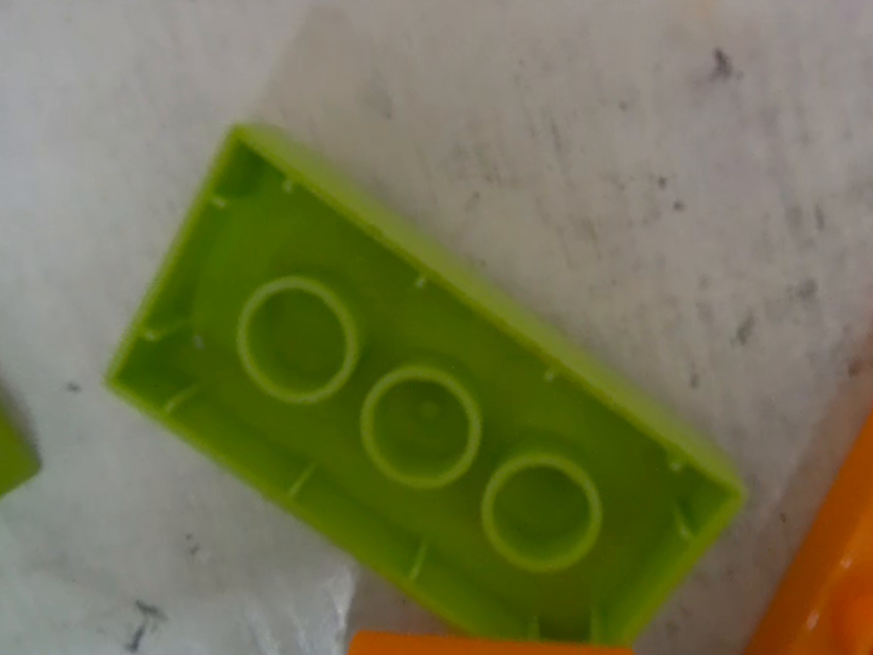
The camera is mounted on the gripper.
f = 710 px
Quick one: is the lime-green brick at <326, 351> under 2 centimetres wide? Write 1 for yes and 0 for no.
0
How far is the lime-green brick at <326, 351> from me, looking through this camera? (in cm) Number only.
8.3
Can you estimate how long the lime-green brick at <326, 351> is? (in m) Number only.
0.067
